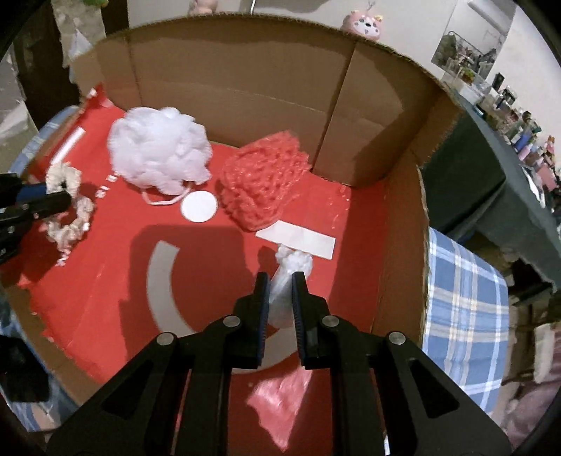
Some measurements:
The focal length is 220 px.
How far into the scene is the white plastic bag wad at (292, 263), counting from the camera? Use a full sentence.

Looking through the camera, the white plastic bag wad at (292, 263) is about 11.8 cm away.

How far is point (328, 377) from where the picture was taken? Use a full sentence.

Relative to the camera, point (328, 377) sits at a depth of 12.3 cm.

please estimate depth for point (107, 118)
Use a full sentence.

The distance from the camera to point (107, 118) comes out to 18.3 cm.

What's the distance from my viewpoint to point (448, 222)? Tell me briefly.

The z-distance from the camera to point (448, 222) is 48.5 cm.

